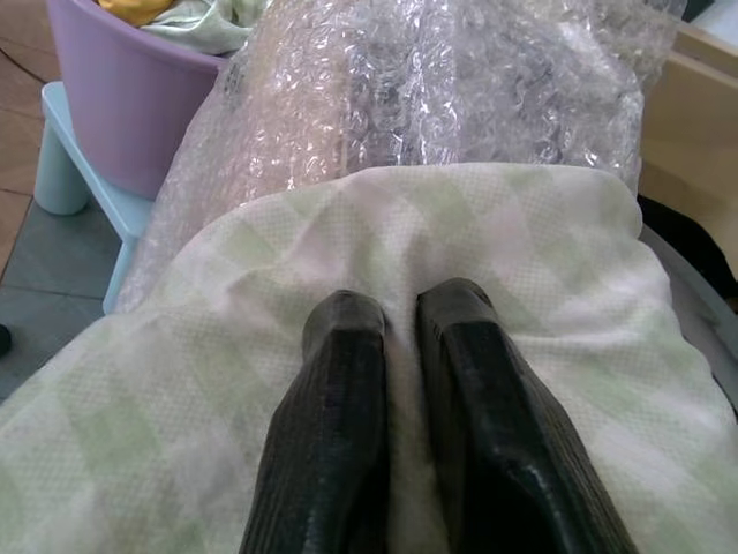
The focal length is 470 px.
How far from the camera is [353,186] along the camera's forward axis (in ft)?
0.356

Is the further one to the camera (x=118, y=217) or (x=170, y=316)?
(x=118, y=217)

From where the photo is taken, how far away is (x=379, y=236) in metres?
0.104

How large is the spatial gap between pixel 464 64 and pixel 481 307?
93 millimetres

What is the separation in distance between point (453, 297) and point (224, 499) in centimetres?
5.2

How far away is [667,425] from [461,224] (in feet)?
0.185

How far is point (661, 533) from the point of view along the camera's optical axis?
0.235 feet

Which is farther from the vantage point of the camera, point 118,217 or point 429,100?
point 118,217

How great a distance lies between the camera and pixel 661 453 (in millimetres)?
83

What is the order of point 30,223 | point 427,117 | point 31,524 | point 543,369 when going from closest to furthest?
point 31,524
point 543,369
point 427,117
point 30,223

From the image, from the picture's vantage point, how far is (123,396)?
3.27 inches

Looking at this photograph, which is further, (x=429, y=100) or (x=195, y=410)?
(x=429, y=100)

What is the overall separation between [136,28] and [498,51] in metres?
0.403

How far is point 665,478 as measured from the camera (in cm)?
7.8

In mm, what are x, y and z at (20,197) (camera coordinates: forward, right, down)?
(851, -638, -135)

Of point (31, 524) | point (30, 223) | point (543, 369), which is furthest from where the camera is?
point (30, 223)

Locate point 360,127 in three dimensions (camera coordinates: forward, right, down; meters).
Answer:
(0.136, -0.003, -0.042)

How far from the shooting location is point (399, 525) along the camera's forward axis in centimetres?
7.2

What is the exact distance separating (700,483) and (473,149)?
0.088 meters

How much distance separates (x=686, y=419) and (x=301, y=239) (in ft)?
0.282

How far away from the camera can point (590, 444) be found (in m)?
0.082

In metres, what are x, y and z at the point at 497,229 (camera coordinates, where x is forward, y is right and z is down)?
(0.108, 0.030, -0.010)

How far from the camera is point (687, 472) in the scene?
0.080m
